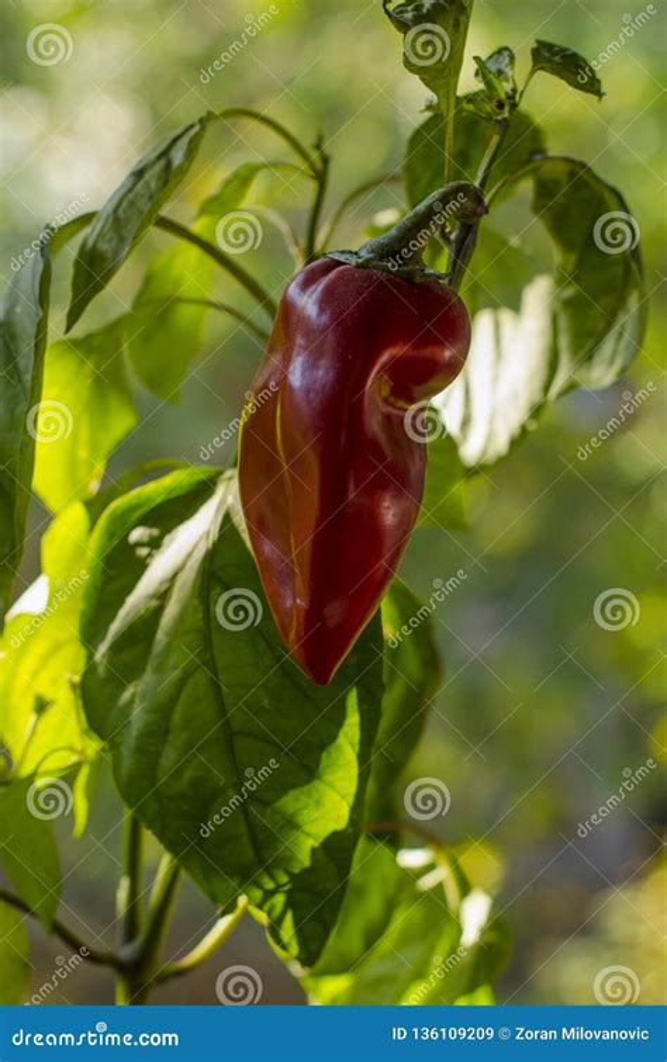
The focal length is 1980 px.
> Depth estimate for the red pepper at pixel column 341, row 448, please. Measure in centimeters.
The depth is 47.4 centimeters.
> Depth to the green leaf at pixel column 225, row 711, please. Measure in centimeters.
52.6 centimeters or so.
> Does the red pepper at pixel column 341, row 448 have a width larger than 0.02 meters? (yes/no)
Yes
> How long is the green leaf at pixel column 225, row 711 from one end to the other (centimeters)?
Maybe 12.9 centimeters.
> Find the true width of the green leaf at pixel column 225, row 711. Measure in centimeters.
About 7.6 centimeters.
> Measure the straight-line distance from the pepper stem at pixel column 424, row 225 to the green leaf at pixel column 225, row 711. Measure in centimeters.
Best guess: 14.1 centimeters.
